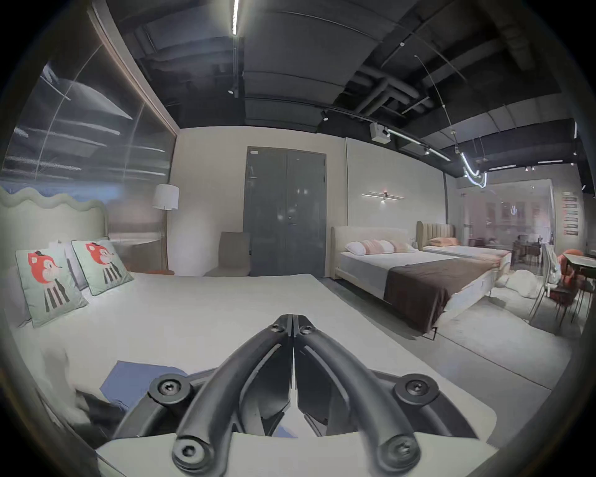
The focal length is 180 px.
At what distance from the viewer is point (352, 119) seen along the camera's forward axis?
321.0cm

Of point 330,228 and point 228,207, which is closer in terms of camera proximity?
point 228,207

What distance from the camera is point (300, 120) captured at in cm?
265.8

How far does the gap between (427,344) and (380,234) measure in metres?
2.44

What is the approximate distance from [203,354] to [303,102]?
2.93 m

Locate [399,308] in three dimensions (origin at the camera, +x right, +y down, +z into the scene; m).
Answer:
(0.987, 0.670, 1.460)

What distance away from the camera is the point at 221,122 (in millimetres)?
2617

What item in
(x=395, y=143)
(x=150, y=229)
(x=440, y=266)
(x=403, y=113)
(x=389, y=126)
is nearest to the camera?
(x=440, y=266)

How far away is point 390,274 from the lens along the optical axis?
1.66 metres

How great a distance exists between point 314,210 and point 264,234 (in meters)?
0.97

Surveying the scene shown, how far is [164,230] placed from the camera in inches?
94.32

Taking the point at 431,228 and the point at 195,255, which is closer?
the point at 195,255

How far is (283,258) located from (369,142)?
10.133 feet

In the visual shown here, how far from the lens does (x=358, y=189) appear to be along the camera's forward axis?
3280 mm

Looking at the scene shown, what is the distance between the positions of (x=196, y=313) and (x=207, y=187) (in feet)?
8.36

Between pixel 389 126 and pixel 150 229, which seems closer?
pixel 150 229

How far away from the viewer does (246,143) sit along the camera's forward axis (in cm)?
275.6

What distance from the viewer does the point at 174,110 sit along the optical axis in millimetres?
2357

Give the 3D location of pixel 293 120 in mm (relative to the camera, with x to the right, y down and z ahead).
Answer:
(-76, -2094, 2663)

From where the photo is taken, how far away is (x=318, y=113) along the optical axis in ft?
7.95

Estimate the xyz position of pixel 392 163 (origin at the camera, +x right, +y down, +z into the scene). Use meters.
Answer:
(2.177, -1.753, 3.463)

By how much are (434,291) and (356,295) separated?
130.8cm

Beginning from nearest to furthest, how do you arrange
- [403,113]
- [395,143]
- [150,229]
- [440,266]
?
1. [440,266]
2. [150,229]
3. [403,113]
4. [395,143]
